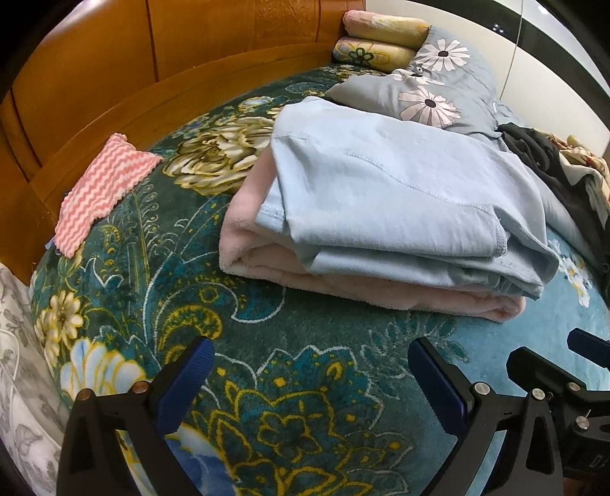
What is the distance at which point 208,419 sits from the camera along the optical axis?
0.158m

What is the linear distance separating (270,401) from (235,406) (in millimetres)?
31

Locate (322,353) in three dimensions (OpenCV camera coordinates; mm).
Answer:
(13, 77, 198)

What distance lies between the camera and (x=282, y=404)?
171 mm

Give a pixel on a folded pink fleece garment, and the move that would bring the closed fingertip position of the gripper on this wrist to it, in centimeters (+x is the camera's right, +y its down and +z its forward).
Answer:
(267, 255), offset (-3.7, -4.4, 8.1)

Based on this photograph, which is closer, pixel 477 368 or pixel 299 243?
pixel 299 243

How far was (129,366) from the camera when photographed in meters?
0.167

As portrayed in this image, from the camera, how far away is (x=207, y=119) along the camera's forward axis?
0.451m

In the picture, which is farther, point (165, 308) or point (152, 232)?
point (152, 232)

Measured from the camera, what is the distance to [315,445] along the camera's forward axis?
150mm

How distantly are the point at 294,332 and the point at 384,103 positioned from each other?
512 millimetres

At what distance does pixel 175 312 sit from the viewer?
20.8cm

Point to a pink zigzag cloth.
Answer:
(103, 187)

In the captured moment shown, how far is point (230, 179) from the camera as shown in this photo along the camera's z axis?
1.042 feet

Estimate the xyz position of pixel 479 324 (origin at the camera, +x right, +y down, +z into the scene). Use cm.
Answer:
(19.5, 6.6, 20.9)

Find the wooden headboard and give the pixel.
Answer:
(114, 76)

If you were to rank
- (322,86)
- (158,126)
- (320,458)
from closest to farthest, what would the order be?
(320,458) < (158,126) < (322,86)

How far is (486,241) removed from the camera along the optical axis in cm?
13.3

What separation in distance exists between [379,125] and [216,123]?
39.9 cm

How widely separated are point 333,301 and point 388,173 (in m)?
0.129

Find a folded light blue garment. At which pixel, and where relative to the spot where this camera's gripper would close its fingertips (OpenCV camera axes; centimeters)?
(389, 198), offset (6.0, -8.5, 3.1)
